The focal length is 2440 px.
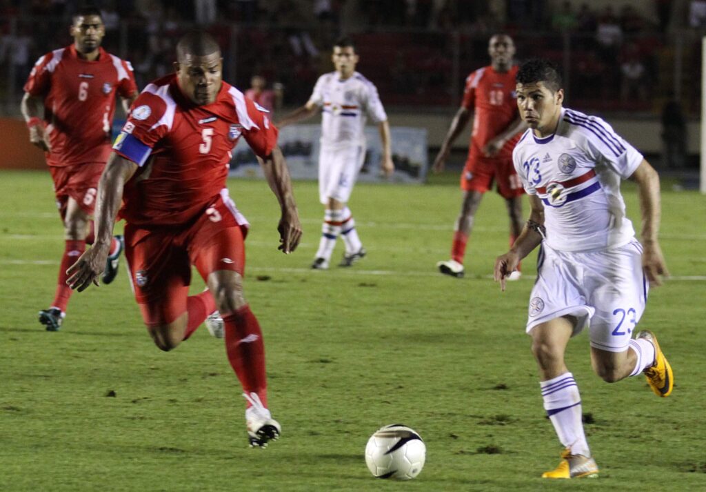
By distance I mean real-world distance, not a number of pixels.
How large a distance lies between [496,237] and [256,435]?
66.2 ft

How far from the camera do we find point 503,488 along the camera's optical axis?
9.82 metres

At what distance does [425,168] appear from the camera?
159ft

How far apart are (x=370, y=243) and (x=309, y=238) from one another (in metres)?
0.92

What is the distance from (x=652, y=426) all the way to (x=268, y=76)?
4446 cm

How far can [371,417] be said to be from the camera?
40.9 ft

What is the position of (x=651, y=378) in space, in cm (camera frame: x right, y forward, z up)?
(154, 1256, -68)

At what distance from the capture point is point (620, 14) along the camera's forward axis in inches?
2381

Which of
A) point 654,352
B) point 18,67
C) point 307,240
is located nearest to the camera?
point 654,352

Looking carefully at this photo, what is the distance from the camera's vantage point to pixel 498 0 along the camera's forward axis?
60937mm

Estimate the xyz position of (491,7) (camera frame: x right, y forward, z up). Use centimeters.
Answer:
(344, 6069, 593)

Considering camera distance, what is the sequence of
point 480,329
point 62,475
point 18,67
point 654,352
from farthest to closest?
point 18,67 > point 480,329 > point 654,352 > point 62,475

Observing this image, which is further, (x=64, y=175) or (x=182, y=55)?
(x=64, y=175)

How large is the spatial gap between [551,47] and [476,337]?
3811 cm

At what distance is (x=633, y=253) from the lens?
11273mm

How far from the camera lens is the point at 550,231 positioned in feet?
37.8

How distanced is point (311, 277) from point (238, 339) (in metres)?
12.6

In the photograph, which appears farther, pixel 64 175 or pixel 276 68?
pixel 276 68

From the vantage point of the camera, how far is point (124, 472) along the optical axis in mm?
10266

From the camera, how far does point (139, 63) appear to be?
5494 cm

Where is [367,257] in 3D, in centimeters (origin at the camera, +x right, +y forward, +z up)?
(16, 2667, -13)

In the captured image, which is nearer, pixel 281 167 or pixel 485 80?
pixel 281 167

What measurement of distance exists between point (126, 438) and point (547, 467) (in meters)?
2.09
